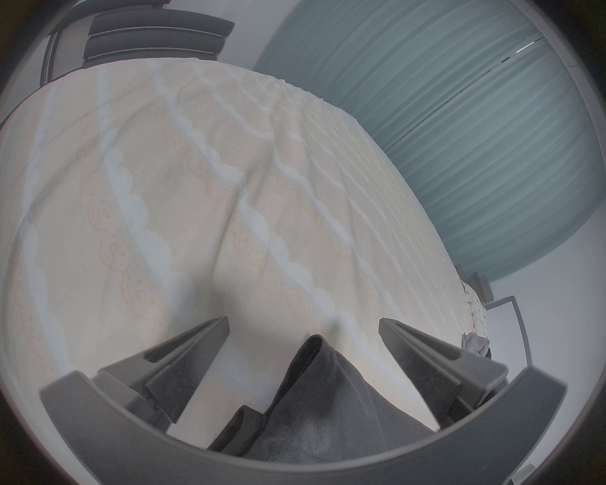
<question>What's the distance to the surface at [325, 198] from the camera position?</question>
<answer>0.190m</answer>
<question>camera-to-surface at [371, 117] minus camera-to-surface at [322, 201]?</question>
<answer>0.930m</answer>
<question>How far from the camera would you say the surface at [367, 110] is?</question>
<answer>1.096m</answer>
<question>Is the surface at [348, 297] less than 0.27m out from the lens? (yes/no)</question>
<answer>yes</answer>
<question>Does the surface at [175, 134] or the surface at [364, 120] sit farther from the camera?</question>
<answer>the surface at [364, 120]</answer>
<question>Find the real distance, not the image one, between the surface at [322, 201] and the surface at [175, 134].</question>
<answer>0.166m</answer>
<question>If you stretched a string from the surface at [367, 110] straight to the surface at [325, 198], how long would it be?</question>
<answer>1.492m</answer>
